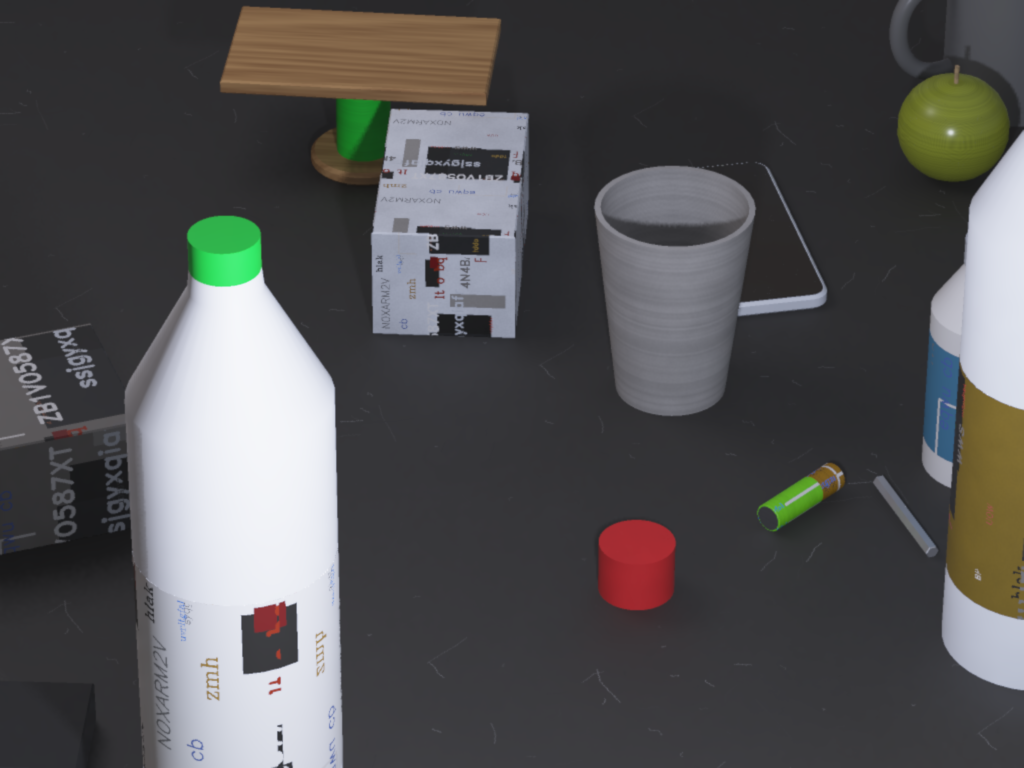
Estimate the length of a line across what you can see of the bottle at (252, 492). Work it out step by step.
Real size ≈ 8.7 cm
Edge pixels: (129, 495), (336, 490)
Apparent size = √((336 - 129)² + (495 - 490)²) = 207 px
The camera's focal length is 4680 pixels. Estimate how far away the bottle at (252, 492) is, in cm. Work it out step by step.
Depth = focal length · real size / apparent size = 4680 · 8.7 / 207 = 196.7 cm
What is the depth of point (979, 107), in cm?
252.2
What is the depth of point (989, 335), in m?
2.08
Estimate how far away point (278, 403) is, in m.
1.93
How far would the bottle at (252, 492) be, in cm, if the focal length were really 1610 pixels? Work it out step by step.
Depth = focal length · real size / apparent size = 1610 · 8.7 / 207 = 67.7 cm
